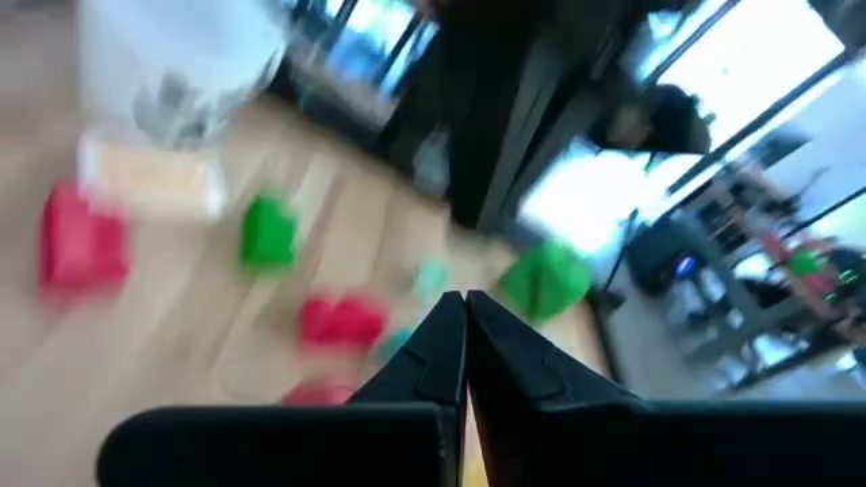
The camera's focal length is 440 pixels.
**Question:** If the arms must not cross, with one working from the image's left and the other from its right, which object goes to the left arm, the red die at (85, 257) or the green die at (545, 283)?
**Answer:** the red die

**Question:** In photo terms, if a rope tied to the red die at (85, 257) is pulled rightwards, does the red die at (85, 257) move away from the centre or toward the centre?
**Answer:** toward the centre

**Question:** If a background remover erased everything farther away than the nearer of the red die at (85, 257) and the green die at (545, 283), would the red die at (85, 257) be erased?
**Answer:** no

